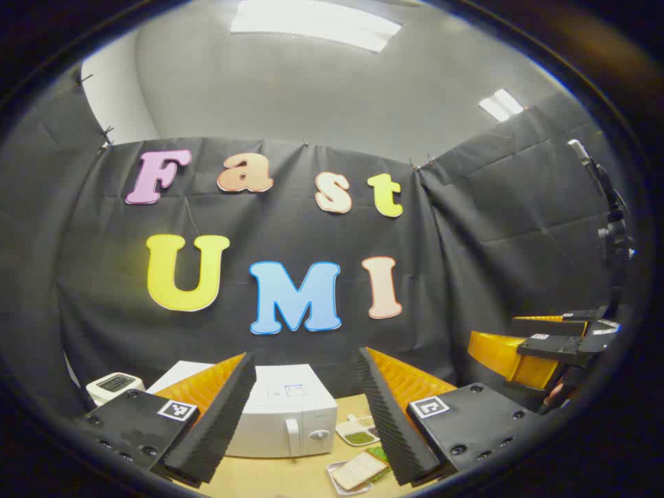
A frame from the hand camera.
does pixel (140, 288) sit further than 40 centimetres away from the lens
Yes

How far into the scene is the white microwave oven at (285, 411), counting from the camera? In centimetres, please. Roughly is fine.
34 centimetres

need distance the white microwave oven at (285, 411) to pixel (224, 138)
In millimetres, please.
1309 millimetres

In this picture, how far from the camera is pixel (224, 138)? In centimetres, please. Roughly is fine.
94 centimetres

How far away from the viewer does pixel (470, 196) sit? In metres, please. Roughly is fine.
0.89 metres

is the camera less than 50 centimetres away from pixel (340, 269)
No

